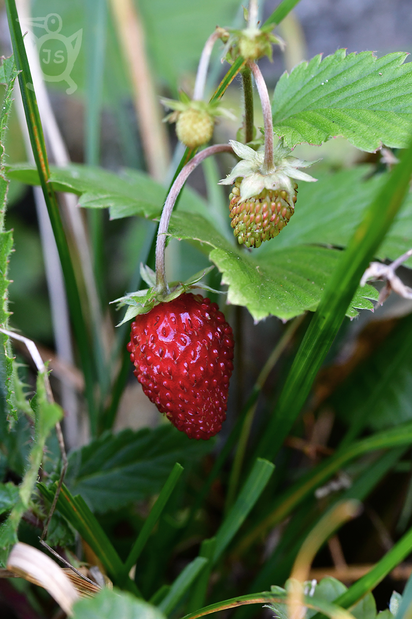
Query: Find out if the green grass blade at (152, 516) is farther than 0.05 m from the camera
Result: Yes
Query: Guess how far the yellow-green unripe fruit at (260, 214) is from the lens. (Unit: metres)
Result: 0.088 m
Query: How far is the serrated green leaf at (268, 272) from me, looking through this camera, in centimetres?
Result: 9.8 cm
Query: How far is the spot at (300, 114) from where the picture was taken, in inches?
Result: 3.7 in
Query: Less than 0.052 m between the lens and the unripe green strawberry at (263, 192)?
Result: No
